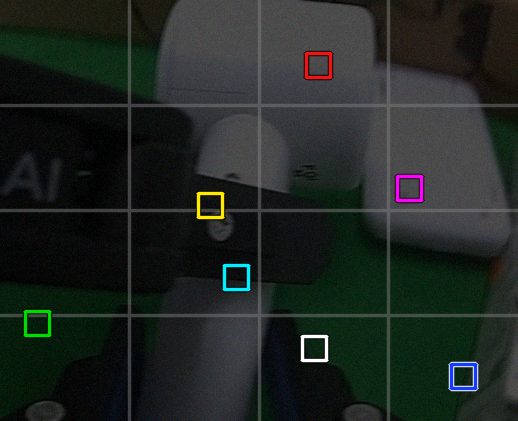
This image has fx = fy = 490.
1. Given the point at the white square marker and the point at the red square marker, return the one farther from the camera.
point at the white square marker
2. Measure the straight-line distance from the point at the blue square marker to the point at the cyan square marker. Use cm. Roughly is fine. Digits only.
12
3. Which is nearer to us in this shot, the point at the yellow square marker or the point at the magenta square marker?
point at the yellow square marker
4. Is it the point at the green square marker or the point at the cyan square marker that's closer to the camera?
point at the cyan square marker
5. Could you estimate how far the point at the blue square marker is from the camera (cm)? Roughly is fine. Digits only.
17
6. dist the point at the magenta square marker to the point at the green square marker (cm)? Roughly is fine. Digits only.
16
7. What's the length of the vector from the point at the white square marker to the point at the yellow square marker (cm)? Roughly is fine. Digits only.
11
